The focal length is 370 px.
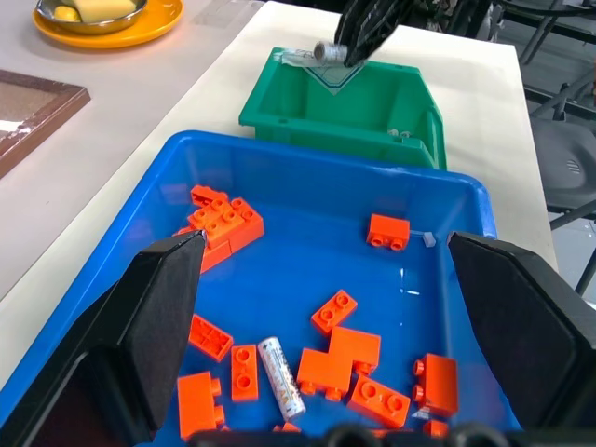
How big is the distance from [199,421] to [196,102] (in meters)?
0.32

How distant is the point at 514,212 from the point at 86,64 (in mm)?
497

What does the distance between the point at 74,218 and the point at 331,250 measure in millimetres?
201

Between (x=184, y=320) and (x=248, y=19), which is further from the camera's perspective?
(x=248, y=19)

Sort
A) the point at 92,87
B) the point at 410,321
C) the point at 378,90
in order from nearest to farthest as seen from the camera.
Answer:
the point at 410,321
the point at 378,90
the point at 92,87

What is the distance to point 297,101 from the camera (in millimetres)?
351

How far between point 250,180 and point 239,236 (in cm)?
4.9

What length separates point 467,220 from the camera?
24.9 cm

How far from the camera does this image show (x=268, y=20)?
556 millimetres

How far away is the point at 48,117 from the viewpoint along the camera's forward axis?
34.4 cm

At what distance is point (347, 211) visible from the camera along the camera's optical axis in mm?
290

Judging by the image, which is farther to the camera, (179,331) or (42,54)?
(42,54)

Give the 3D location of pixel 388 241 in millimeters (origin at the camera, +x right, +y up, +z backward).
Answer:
(69, -11, -276)

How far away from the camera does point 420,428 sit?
20.0 cm

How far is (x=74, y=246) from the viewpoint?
268 mm

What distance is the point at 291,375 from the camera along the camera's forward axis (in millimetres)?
209

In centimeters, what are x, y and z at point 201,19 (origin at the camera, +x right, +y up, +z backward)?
(-14.1, 30.9, -53.8)

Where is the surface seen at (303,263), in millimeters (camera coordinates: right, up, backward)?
(4, -26, -267)

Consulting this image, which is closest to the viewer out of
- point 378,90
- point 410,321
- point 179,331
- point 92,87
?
point 179,331

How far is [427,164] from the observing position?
0.26m

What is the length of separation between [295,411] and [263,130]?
186 millimetres

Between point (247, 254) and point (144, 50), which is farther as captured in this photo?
point (144, 50)

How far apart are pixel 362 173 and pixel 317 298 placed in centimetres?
9.5
